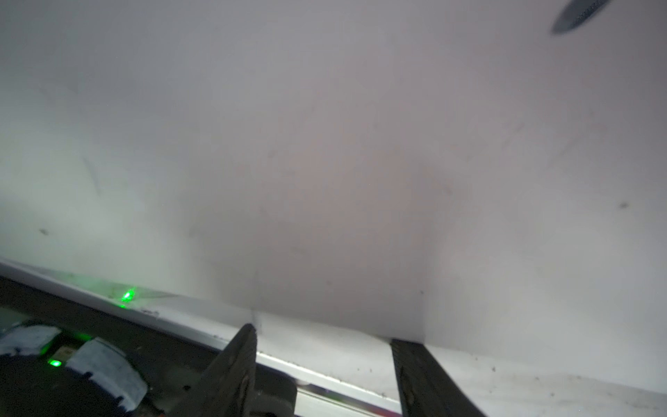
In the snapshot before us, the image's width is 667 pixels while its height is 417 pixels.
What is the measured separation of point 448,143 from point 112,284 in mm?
130

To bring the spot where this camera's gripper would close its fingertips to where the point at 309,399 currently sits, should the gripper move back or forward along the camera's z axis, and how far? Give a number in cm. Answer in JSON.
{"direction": "forward", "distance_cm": 2.7}

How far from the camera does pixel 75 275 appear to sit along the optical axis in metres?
0.094

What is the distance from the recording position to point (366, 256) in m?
0.079

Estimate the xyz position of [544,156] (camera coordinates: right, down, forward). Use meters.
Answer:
(0.052, -0.011, 0.056)

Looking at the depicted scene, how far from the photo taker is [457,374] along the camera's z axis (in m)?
0.102

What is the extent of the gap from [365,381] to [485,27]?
129mm

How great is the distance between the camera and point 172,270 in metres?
0.088

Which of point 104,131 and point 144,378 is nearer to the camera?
point 104,131

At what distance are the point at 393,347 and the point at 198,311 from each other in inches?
3.20

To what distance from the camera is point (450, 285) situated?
0.267 feet

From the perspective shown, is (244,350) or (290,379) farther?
(290,379)

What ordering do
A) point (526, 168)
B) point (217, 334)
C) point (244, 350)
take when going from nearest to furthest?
point (526, 168)
point (244, 350)
point (217, 334)

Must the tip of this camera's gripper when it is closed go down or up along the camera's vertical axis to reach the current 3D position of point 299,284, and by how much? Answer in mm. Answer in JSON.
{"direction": "up", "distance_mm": 23}

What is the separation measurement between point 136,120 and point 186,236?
0.037 m

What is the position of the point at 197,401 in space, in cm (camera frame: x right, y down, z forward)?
(-3.3, 4.7, 6.0)

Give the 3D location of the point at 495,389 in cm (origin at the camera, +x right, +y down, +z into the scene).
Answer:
(7.5, 7.8, 10.5)

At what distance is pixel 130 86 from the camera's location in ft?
0.184

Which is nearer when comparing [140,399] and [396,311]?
[396,311]

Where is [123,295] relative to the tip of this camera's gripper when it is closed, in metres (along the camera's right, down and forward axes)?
(-0.085, -0.016, 0.002)

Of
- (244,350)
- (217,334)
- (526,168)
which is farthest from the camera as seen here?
(217,334)

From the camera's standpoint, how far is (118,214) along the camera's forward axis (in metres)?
0.076

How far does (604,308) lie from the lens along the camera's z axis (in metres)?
0.079

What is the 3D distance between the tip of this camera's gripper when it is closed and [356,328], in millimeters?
12

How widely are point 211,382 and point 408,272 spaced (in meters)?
0.067

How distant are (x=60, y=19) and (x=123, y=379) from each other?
12.5 cm

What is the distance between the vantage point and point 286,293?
0.291 feet
